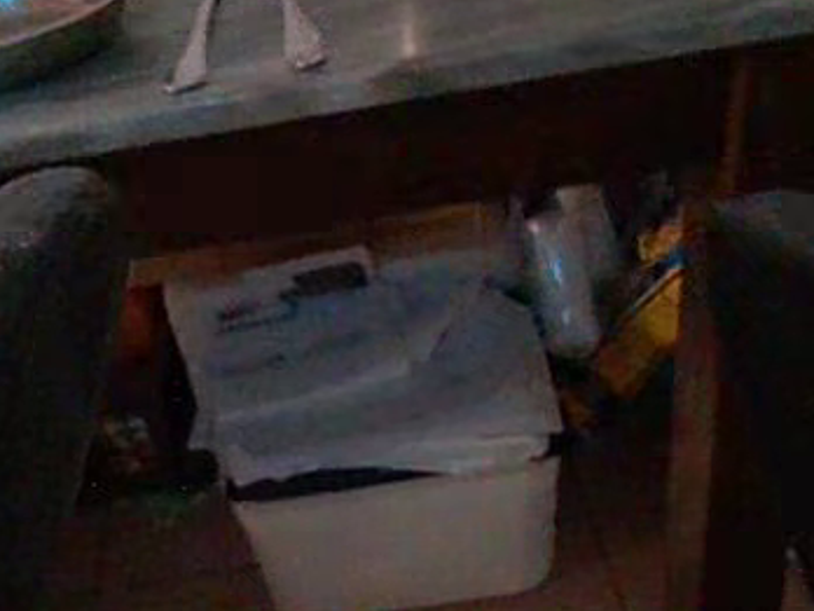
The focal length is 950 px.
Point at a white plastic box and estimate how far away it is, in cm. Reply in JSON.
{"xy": [438, 539], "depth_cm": 92.3}
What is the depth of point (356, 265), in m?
0.980
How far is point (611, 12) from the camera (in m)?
0.416
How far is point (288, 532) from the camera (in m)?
0.905
